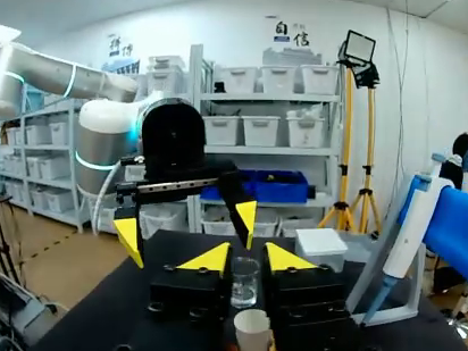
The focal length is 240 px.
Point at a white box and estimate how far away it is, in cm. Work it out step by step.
Location: (260, 128)
Edges: (244, 131), (276, 131)
Size in pixels = 276 − 244 = 32 px
Actual size ≈ 24.5 cm
Distance from the camera = focal length × actual size / size in pixels = 240 × 24.5 / 32 = 183.8 cm
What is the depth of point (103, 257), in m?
1.698
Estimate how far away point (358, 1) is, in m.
2.083
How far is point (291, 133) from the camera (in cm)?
180.8
